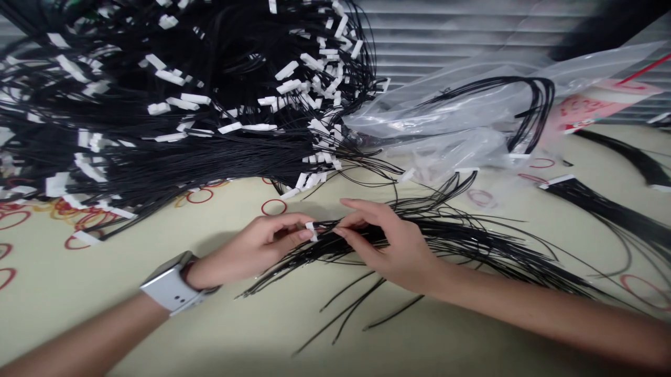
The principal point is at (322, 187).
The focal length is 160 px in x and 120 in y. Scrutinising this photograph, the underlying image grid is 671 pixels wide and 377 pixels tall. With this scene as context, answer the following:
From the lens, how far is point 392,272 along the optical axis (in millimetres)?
145

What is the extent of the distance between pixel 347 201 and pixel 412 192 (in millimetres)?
174

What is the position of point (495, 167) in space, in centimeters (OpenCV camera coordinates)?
(32.4, -4.9, 30.9)

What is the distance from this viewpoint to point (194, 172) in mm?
237

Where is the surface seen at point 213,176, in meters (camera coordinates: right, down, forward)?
(-0.168, -0.022, 0.252)

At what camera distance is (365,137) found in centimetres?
31.6

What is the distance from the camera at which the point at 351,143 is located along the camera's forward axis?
1.029 ft

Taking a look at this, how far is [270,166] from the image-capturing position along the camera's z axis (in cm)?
25.7

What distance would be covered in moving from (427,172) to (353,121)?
169 mm

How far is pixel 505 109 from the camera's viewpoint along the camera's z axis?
0.22 meters

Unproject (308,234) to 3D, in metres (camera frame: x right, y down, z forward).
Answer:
(-0.015, 0.069, 0.182)

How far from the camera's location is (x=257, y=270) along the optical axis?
149 millimetres

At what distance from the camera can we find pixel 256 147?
0.24 m

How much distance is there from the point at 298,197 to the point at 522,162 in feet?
1.32

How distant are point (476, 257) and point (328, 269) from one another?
183 mm

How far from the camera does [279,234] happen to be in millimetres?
202

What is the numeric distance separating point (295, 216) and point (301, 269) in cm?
8.1

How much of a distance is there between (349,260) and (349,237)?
0.06 m
